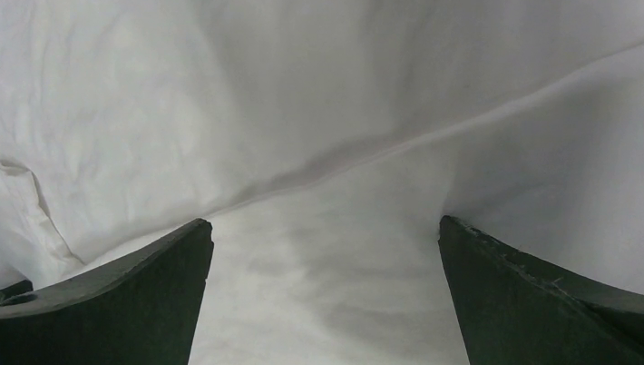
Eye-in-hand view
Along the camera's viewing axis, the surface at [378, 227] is 17 cm out.
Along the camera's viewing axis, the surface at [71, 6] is 20 cm out.
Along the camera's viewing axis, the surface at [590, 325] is 6 cm out.
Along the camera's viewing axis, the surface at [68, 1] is 20 cm out.
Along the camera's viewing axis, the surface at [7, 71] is 26 cm out.
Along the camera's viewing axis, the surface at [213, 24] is 16 cm out.
